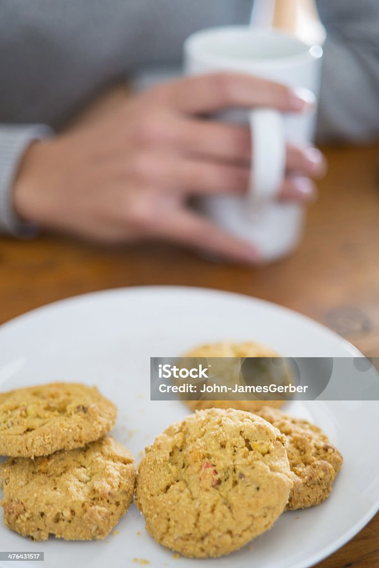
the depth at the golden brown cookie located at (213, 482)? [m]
0.340 m
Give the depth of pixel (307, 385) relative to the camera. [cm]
40.8 cm
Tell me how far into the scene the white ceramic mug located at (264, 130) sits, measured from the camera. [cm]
45.9 cm
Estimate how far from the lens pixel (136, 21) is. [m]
0.599 m
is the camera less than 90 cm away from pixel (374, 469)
Yes
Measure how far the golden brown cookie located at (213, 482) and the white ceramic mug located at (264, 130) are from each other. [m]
0.203 m
